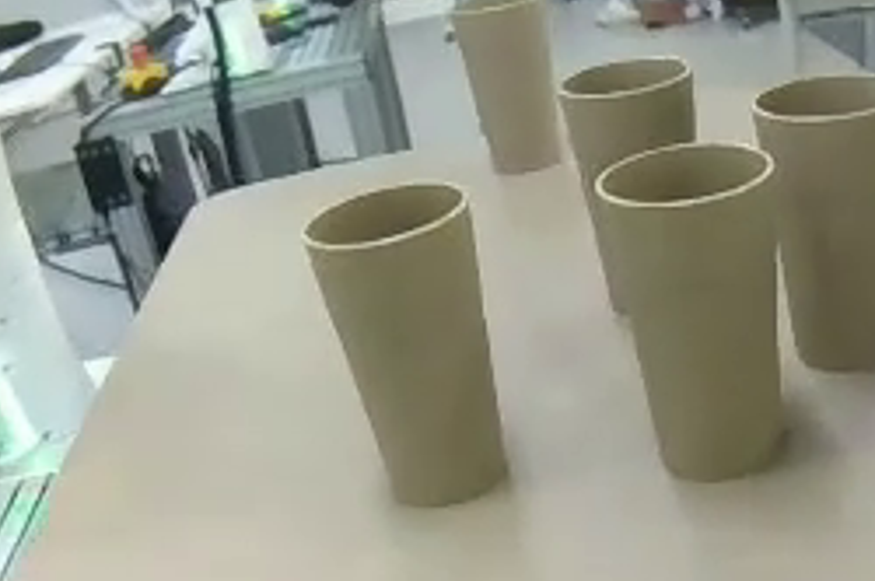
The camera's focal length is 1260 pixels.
Width of the tan cup at <390, 250> please.
a) 4 cm
b) 7 cm
b
Can u tell how long the tan cup at <390, 250> is
a) 34 cm
b) 18 cm
b
What's the depth to the tan cup at <390, 250>?
a) 18 cm
b) 10 cm
c) 33 cm
d) 60 cm
d
What's the range from the camera to the brown cup at <831, 131>?
a) 65 cm
b) 98 cm
a
